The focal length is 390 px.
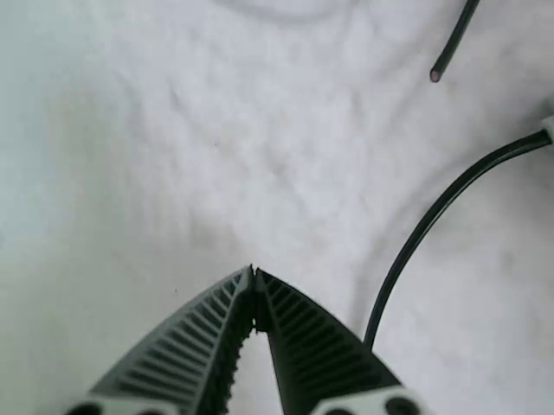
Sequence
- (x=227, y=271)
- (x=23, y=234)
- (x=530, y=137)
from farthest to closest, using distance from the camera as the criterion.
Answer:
(x=23, y=234), (x=227, y=271), (x=530, y=137)

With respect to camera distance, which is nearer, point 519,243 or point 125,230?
point 519,243

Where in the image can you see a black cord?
(434, 216)

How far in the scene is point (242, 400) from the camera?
15.9 centimetres

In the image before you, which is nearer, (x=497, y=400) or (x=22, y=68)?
(x=497, y=400)

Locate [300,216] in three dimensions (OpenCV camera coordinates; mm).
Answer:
(9, 3, 155)

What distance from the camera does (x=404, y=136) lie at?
146mm

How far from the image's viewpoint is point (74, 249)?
176mm

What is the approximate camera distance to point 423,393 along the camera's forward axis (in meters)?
0.145

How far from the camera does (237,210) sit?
0.160 metres

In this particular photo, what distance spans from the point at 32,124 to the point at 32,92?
0.015 meters

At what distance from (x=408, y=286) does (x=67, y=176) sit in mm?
153

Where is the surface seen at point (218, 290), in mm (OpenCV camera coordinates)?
(-17, 24, 112)

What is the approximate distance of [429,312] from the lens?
144 millimetres

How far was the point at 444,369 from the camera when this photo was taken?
0.143 meters

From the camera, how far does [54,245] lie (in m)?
0.179

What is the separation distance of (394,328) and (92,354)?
0.130m

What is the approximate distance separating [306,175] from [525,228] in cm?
8.0
